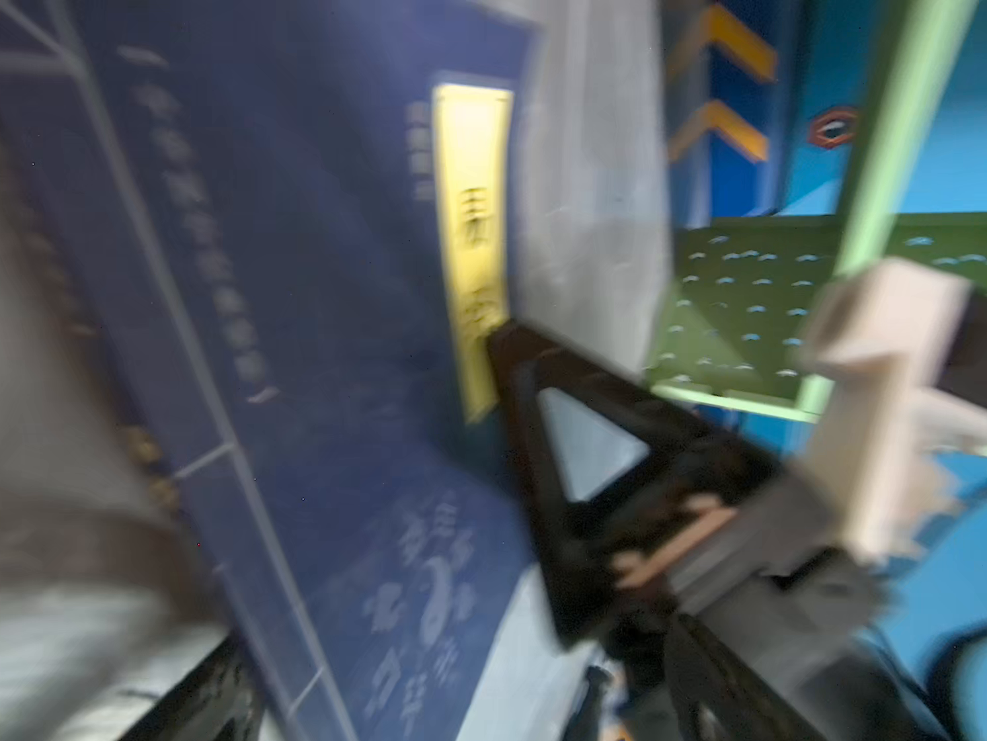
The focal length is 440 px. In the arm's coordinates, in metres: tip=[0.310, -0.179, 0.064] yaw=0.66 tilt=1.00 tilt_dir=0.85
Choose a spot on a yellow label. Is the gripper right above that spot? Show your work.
Yellow label: at (471, 111)
Going straight down, the gripper lands at: (311, 560)
Error right in the picture ≈ 0.059 m
Error up in the picture ≈ 0.110 m
Picture right, in the arm's axes = (cos(yaw), sin(yaw)) = (cos(0.66), sin(0.66)) = (0.790, 0.613)
Picture up, in the arm's axes = (-sin(yaw), cos(yaw)) = (-0.613, 0.790)
Move = error right × picture right + error up × picture up = 0.059 × (0.790, 0.613) + 0.110 × (-0.613, 0.790) = (-0.021, 0.123) m
Goal = tip + move = (0.310, -0.179) + (-0.021, 0.123) = (0.289, -0.056) m
Length of the move = √((-0.021)² + 0.123²) = 0.125 m
Lined up (within 0.02 m)? 0.125 ≥ 0.02, so no
